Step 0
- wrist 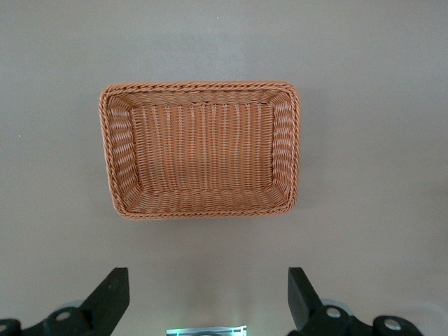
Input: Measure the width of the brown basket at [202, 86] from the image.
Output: 238 millimeters.
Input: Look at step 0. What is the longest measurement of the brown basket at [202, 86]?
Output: 340 millimeters.
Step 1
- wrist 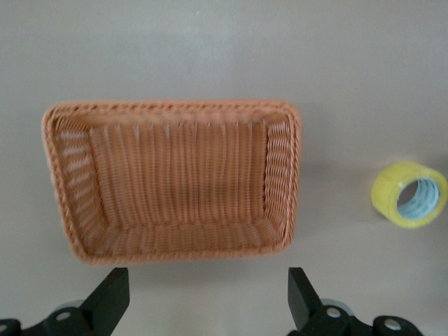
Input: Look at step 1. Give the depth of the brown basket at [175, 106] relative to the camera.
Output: 353 millimeters.
